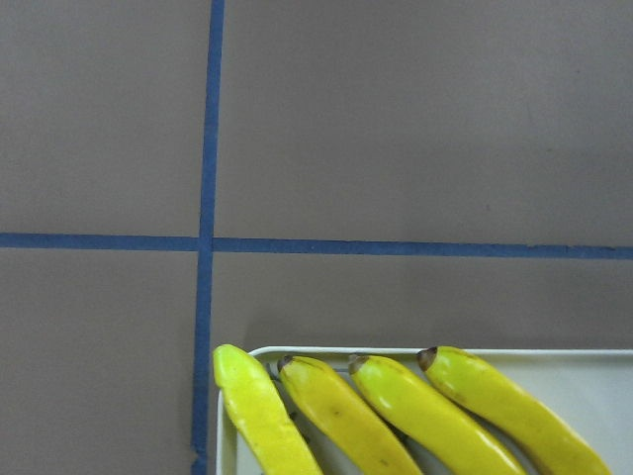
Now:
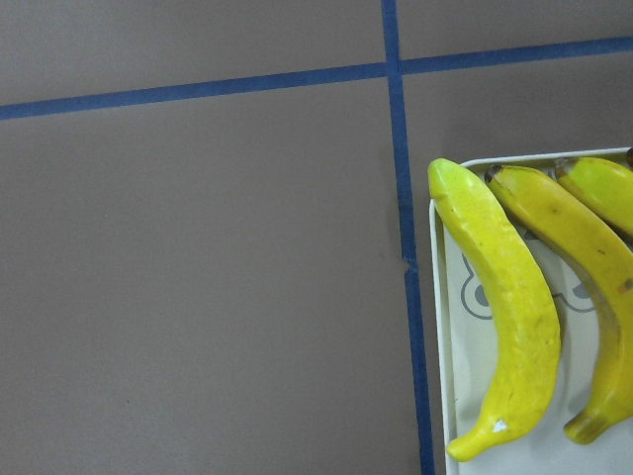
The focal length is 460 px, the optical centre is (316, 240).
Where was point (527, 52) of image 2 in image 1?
[335, 245]
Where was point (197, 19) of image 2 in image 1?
[13, 172]
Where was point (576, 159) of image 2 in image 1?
[366, 357]
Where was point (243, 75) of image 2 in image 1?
[49, 232]
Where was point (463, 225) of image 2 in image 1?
[239, 421]
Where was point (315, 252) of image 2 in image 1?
[89, 433]
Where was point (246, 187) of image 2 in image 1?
[26, 350]
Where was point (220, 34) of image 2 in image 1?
[33, 189]
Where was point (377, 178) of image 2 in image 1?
[173, 354]
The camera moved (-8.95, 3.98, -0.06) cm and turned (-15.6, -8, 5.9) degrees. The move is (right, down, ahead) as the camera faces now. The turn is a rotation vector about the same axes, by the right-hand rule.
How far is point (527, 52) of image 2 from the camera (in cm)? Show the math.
Match in image 1: (335, 245)
Lens distortion: small
With the camera's turn undone = (335, 245) rotated by (15.6, 8, -5.9) degrees = (396, 110)
Parallax in x = 396 - 527 = -131 px
Pixels from centre = 396 - 316 = 80 px
Depth = (focal length * move right - pixels from centre * move ahead) / parallax = (460 * (-8.95) - 80 * (-0.06)) / (-131) = (-4117 - (-4.8)) / (-131) = -4112.2 / (-131) = 31.4 cm
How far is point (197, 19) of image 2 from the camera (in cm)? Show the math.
Match in image 1: (13, 172)
Lens distortion: small
With the camera's turn undone = (13, 172) rotated by (15.6, 8, -5.9) degrees = (70, 76)
Parallax in x = 70 - 197 = -127 px
Pixels from centre = 70 - 316 = -246 px
Depth = (focal length * move right - pixels from centre * move ahead) / parallax = (460 * (-8.95) - (-246) * (-0.06)) / (-127) = (-4117 - 14.76) / (-127) = -4131.76 / (-127) = 32.5 cm
